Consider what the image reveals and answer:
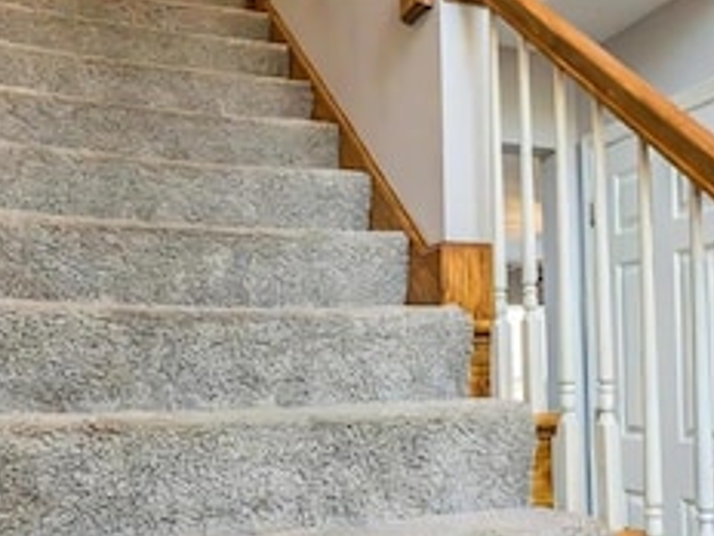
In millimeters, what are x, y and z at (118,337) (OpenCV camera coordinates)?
(-407, 127, 1584)

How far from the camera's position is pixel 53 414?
150 centimetres

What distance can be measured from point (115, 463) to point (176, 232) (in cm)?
65

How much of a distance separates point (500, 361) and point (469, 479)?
32 cm

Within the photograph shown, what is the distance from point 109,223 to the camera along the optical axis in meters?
1.88

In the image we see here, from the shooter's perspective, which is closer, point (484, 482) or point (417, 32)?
point (484, 482)

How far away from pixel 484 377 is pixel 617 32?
5.33 feet

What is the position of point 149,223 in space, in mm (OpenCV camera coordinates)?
(-438, -86, 1987)

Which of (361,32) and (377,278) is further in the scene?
(361,32)

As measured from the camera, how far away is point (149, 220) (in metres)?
2.12

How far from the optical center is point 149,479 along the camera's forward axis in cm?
136

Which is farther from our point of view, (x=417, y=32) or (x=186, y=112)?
(x=186, y=112)

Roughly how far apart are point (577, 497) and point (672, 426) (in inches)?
45.0

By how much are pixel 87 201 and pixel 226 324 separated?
61 centimetres

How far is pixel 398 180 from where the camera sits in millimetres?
2136

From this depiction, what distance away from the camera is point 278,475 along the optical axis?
1.43 m

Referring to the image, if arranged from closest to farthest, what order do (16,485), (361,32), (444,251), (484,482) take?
(16,485)
(484,482)
(444,251)
(361,32)

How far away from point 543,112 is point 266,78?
1.05 meters

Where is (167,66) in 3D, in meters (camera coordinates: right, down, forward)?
(-0.53, -0.57, 2.71)

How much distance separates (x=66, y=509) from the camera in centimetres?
132

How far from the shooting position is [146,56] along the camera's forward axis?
2779 mm

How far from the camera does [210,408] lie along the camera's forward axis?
161cm

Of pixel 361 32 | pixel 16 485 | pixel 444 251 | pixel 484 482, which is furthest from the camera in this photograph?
pixel 361 32
